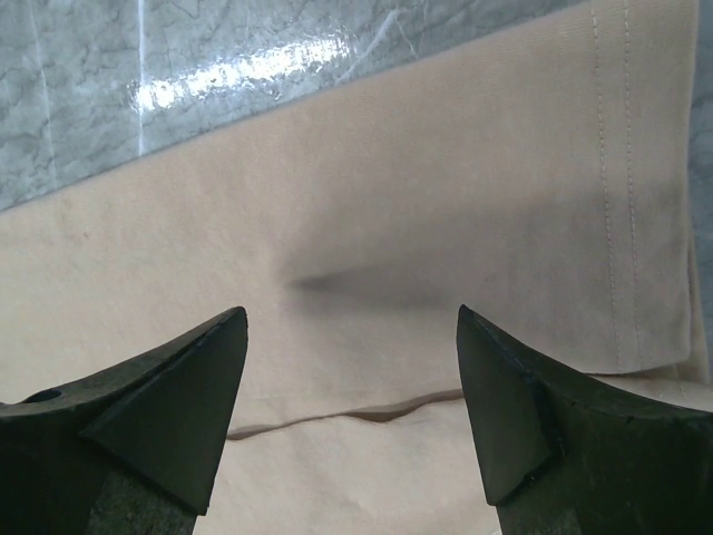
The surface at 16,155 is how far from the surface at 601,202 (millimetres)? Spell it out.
two hundred nineteen millimetres
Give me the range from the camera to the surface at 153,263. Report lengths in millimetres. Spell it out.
one hundred eighty-one millimetres
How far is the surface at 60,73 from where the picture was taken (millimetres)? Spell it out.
one hundred fifty-seven millimetres
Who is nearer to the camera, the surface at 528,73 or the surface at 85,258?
the surface at 528,73
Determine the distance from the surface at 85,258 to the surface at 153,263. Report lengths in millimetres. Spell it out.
thirty-three millimetres
